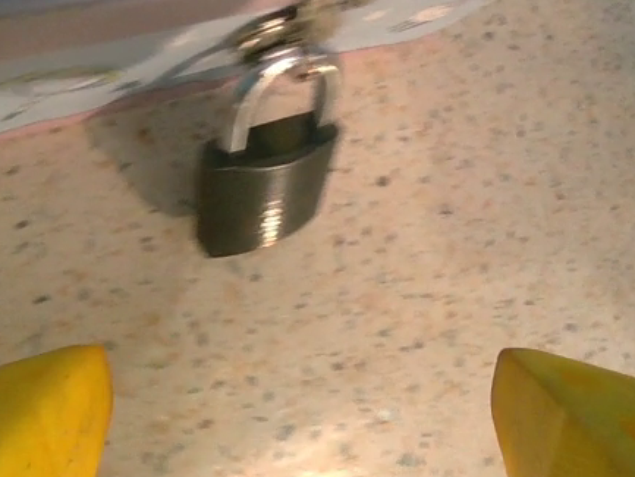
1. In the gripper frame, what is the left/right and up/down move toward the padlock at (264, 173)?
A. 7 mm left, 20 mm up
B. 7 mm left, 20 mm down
A
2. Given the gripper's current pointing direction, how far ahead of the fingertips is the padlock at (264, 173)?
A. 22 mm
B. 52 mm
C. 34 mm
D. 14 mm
C
